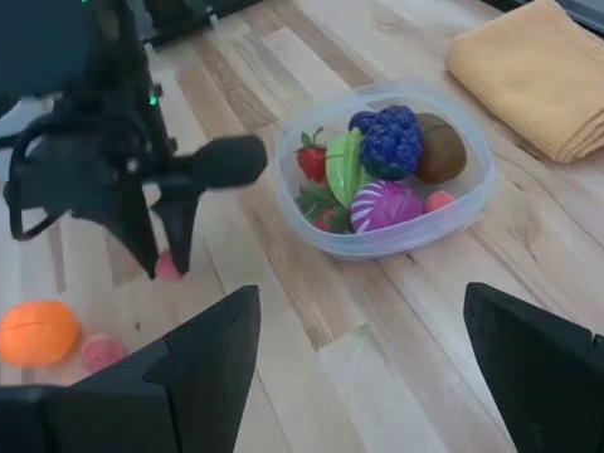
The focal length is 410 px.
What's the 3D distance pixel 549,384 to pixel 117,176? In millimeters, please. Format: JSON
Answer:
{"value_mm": 236}
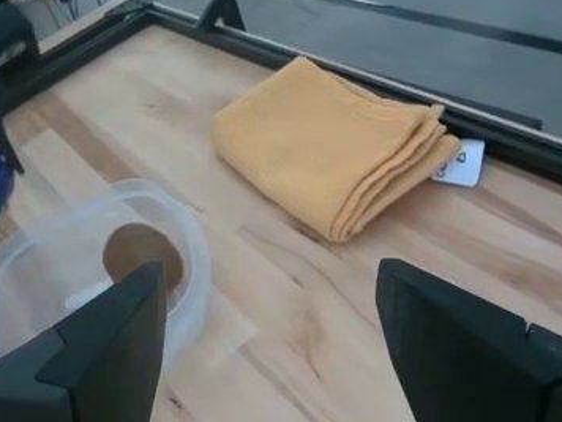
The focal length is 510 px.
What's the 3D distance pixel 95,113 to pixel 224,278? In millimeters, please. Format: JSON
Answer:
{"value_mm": 339}
